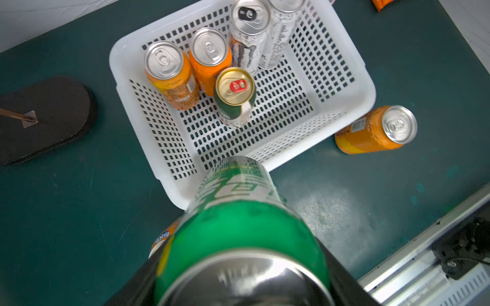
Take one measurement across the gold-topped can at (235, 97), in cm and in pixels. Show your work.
Physical size ≈ 5.8 cm
Opposite edges: (214, 94), (255, 100)
Size in pixels = √((255 − 214)² + (100 − 94)²) = 41 px
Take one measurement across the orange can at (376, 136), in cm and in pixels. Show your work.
Physical size ≈ 6.1 cm
Opposite edges: (373, 110), (378, 151)
Size in pixels = √((378 − 373)² + (151 − 110)²) = 41 px
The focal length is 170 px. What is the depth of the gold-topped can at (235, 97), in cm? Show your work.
Distance from the camera = focal length × physical size ÷ size in pixels = 170 × 5.8 ÷ 41 = 24.0 cm
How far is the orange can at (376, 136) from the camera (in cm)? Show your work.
Distance from the camera = focal length × physical size ÷ size in pixels = 170 × 6.1 ÷ 41 = 25.3 cm
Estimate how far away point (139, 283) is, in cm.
6.4
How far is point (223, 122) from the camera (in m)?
0.328
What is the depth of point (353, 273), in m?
0.339
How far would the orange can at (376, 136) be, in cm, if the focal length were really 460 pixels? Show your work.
Distance from the camera = focal length × physical size ÷ size in pixels = 460 × 6.1 ÷ 41 = 68.4 cm
